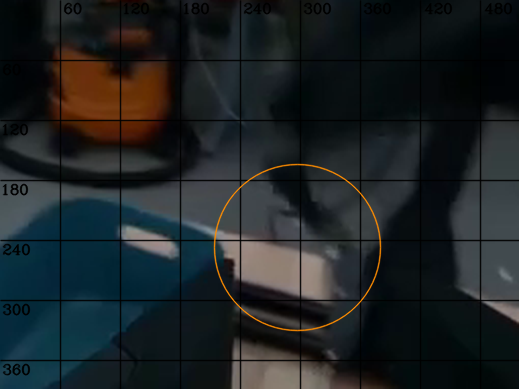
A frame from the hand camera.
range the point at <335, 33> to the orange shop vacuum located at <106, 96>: 256 cm
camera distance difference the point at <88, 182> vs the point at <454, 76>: 234 cm
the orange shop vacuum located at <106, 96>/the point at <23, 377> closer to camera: The point at <23, 377>
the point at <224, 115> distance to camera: 309 cm
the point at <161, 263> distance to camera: 67 cm
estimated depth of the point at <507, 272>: 235 cm
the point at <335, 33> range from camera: 16 cm
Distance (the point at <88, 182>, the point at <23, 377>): 198 cm
